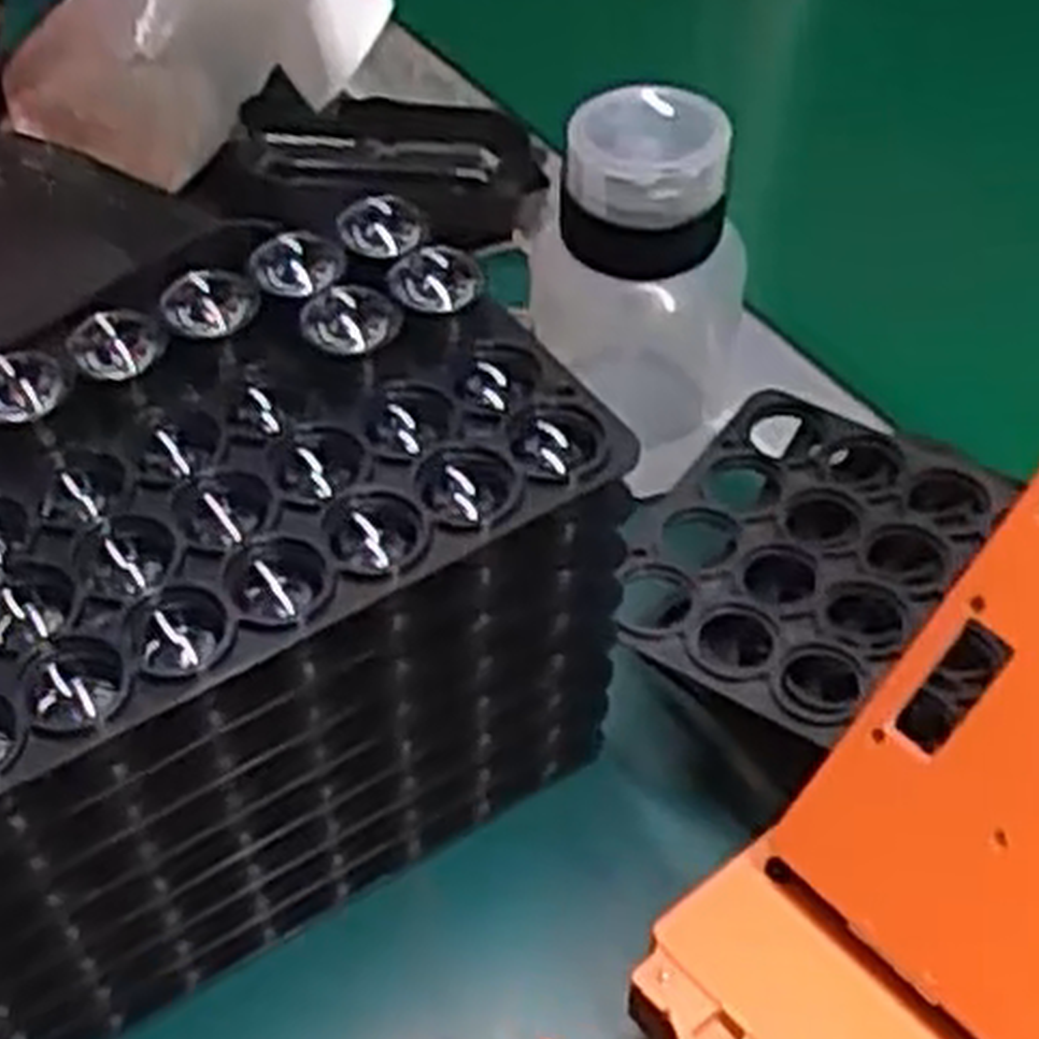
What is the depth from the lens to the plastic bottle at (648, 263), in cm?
45.0
